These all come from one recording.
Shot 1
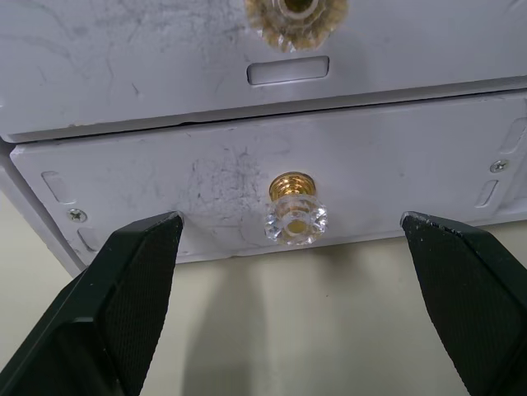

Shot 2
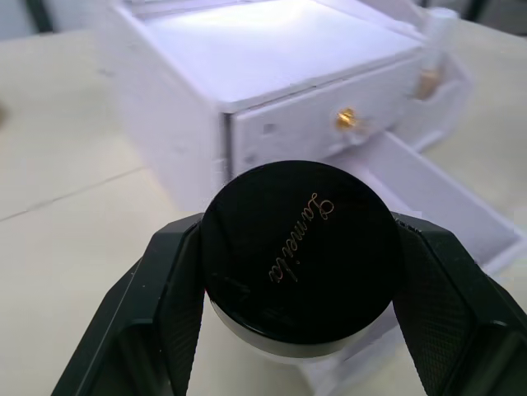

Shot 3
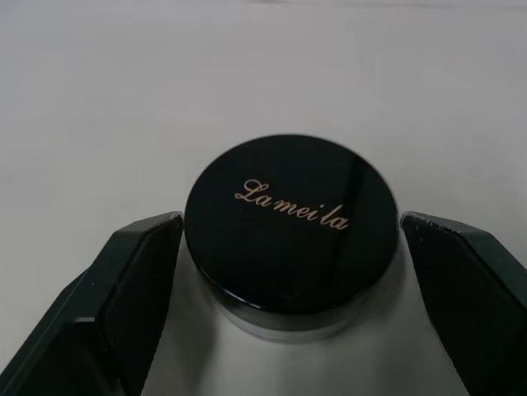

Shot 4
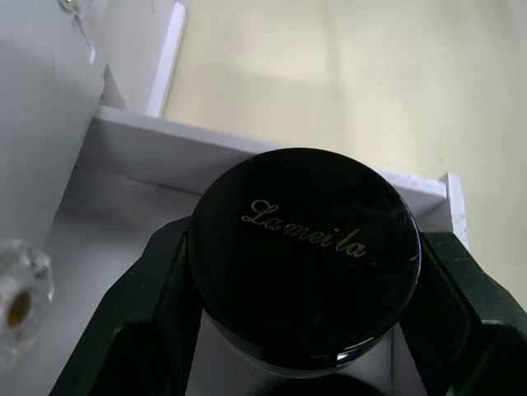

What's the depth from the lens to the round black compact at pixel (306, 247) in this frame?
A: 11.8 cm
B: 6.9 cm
B: 6.9 cm
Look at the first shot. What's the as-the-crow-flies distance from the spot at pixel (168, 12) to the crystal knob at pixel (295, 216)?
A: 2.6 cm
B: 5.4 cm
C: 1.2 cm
B: 5.4 cm
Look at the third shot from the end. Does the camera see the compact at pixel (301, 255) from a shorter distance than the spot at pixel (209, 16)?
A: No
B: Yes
B: Yes
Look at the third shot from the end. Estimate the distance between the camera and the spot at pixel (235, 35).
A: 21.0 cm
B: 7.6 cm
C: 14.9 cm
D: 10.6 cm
A: 21.0 cm
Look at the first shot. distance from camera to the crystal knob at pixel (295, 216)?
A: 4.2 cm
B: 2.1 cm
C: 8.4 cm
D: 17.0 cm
C: 8.4 cm
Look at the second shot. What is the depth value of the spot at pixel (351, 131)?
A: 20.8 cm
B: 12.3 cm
A: 20.8 cm
